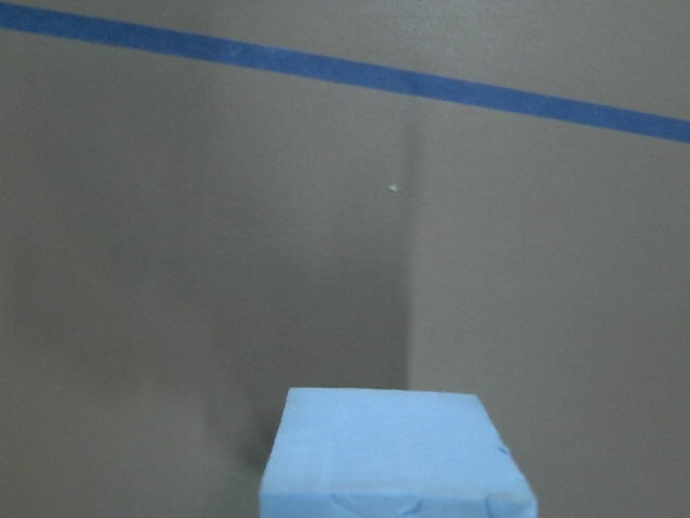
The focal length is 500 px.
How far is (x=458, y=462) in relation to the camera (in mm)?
130

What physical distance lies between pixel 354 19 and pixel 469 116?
0.06m

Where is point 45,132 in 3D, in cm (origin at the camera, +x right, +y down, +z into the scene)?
(-11.4, -4.9, 18.9)

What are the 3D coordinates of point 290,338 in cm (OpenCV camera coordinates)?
(-2.2, 3.1, 20.4)

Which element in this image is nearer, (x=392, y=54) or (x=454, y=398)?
(x=454, y=398)

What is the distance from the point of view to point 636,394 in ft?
0.74

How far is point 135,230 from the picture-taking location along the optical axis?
0.639 ft

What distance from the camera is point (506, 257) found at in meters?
0.22

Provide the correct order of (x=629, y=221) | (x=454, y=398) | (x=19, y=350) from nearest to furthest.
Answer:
(x=454, y=398) → (x=19, y=350) → (x=629, y=221)

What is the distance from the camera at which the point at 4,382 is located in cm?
18.9

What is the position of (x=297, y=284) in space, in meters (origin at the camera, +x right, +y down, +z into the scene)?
(-0.020, 0.009, 0.204)

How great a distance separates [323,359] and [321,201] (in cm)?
6.5

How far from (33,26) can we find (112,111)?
4.2 cm

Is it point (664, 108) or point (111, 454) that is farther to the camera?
point (664, 108)

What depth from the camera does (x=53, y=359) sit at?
192 millimetres

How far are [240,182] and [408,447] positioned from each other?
0.392 ft

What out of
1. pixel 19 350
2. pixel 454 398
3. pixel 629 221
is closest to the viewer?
pixel 454 398

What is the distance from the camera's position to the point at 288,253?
0.20 metres

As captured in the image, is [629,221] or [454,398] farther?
[629,221]

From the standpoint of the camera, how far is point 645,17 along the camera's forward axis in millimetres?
222

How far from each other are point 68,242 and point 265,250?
7.5cm

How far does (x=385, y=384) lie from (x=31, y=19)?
0.20 m

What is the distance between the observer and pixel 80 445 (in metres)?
0.19
